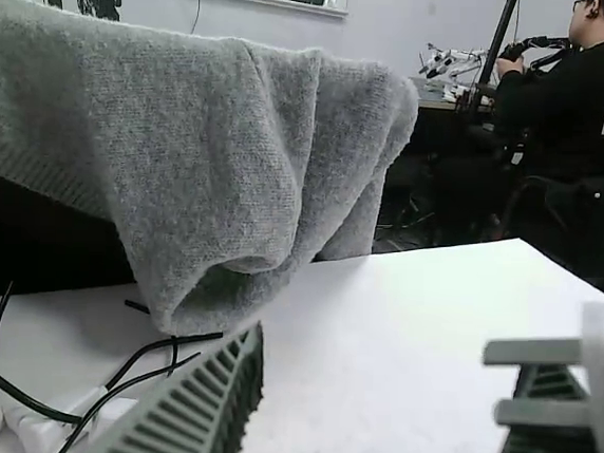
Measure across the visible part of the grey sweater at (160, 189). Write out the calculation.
True size ≈ 20.0 cm
Edges: (142, 296), (188, 35)
Size in the image = √((188 − 142)² + (296 − 35)²) = 265 px
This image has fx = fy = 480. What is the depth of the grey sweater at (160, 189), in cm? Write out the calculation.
Distance from the camera = focal length × true size ÷ size in the image = 480 × 20.0 ÷ 265 = 36.2 cm
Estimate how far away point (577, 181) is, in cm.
154.7
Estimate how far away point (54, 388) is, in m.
0.363
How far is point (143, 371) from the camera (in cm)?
39.3
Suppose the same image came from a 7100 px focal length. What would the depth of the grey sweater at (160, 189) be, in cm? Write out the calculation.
Distance from the camera = focal length × true size ÷ size in the image = 7100 × 20.0 ÷ 265 = 535.8 cm
